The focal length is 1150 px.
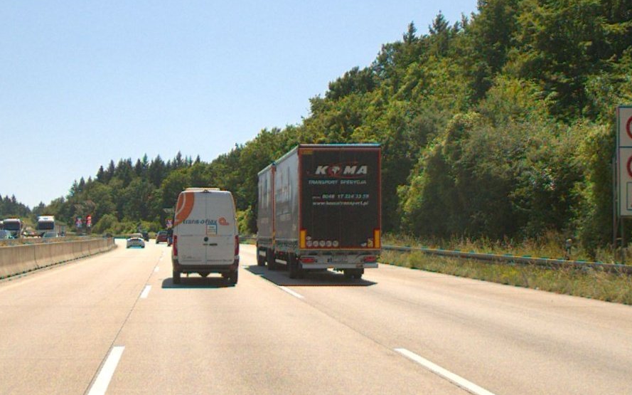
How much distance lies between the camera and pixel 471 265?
40.5 meters

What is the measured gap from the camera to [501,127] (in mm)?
52034

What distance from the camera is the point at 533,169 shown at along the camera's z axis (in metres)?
46.7

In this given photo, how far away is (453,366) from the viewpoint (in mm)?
13534

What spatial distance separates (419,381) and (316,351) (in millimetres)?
3026

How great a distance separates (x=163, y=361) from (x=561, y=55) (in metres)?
66.8

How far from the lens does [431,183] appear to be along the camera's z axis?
62964 millimetres

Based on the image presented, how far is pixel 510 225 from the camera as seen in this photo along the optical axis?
50786 millimetres

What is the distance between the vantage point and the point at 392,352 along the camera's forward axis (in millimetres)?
14934

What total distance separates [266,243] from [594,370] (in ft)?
110

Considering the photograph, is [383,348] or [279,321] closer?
[383,348]

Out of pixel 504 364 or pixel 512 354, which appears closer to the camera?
pixel 504 364

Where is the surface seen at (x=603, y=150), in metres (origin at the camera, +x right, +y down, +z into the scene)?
(8.89, -1.38, 36.73)

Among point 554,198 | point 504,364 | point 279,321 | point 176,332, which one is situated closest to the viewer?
point 504,364

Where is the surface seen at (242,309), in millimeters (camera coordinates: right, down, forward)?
(-1484, 2145, 23060)

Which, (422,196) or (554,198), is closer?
(554,198)

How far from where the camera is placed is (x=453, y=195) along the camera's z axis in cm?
5847

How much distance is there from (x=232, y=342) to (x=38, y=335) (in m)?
3.09

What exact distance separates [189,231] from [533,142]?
22.8 m

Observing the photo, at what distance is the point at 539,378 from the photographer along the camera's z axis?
1259 centimetres

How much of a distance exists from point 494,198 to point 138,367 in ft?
137

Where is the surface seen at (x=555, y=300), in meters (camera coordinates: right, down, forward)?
(5.33, 2.21, 26.29)

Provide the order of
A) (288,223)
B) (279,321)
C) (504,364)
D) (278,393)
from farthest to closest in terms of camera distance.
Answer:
1. (288,223)
2. (279,321)
3. (504,364)
4. (278,393)
